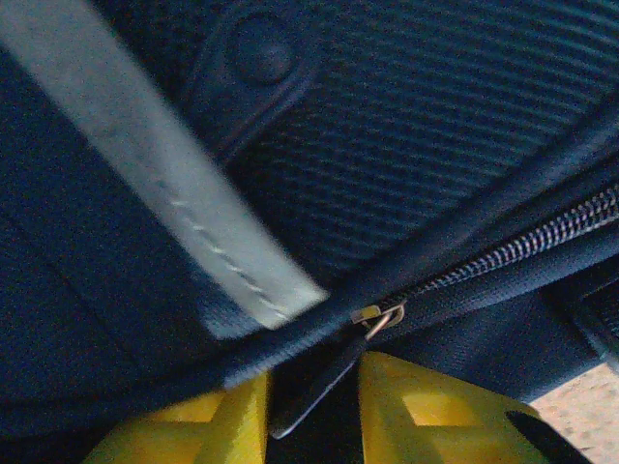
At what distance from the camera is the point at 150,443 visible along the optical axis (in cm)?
5.8

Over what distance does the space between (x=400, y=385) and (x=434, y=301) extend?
0.069ft

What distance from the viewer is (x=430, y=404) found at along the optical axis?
7.1 cm

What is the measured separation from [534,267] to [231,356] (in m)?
0.065

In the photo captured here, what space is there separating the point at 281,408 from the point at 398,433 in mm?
38

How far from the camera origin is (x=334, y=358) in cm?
8.7

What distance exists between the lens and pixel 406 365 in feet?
0.261

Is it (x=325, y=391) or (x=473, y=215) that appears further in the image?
(x=325, y=391)

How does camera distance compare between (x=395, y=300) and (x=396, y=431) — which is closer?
(x=396, y=431)

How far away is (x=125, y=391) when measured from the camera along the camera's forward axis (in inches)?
2.54

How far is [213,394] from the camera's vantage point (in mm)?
68

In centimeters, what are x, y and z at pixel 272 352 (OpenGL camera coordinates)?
(-0.6, -2.1, -6.5)

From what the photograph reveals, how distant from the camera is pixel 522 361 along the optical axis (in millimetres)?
107

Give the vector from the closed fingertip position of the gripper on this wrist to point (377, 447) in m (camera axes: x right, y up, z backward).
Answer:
(0.011, -0.006, 0.024)

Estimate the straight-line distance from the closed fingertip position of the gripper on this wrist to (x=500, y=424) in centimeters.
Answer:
4.5

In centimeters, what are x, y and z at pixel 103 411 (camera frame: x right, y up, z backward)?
(-3.4, -3.0, -6.1)

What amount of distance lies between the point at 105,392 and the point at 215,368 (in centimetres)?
2.0

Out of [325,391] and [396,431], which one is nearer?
[396,431]

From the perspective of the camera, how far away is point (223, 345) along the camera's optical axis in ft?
0.216

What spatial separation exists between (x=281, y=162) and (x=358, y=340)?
0.167ft

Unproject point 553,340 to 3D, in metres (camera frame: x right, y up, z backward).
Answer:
(0.070, -0.031, -0.106)

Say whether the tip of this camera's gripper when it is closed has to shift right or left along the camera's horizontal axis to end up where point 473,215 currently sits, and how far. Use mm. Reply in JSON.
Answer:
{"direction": "right", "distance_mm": 26}

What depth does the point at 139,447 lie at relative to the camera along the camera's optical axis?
0.187 feet

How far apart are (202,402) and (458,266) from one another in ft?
0.184
